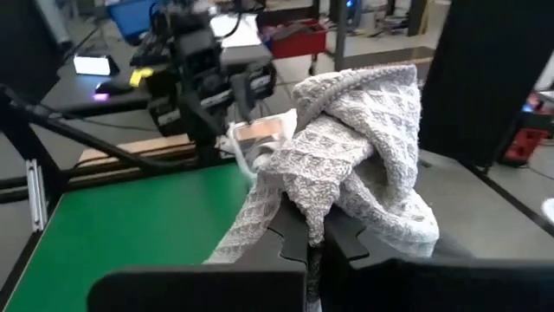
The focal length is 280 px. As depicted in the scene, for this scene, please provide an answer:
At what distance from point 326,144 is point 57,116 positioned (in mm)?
712

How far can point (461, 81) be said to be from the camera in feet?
5.628

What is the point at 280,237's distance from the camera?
0.227 ft

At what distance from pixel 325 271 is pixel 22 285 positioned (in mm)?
658

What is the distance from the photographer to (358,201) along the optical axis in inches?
3.70

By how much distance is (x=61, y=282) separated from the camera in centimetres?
49.8

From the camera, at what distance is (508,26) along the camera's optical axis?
146.3 cm

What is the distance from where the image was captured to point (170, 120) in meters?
0.426

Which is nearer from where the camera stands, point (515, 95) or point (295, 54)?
point (515, 95)

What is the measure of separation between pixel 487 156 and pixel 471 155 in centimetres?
9.3

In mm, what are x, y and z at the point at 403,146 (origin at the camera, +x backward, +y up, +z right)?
(-100, 4, 44)

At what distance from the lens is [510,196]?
173.5cm

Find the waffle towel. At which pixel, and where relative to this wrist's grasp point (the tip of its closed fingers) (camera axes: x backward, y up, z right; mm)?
[346, 185], offset (16, 9, 11)

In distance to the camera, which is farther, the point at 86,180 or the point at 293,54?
the point at 293,54

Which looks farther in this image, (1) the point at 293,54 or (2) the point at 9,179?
(1) the point at 293,54

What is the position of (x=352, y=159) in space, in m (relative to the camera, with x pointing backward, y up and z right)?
(-0.092, -0.001, 0.024)

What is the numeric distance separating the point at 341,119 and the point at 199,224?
1.803 feet

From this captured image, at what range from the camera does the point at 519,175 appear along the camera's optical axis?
74.15 inches
